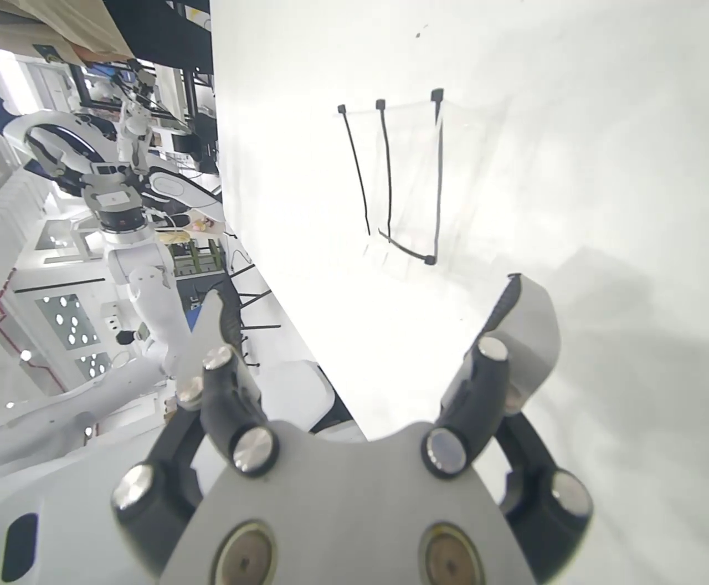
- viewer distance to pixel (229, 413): 68 mm
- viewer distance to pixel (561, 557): 54 mm
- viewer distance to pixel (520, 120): 117 mm
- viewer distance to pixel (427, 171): 163 mm
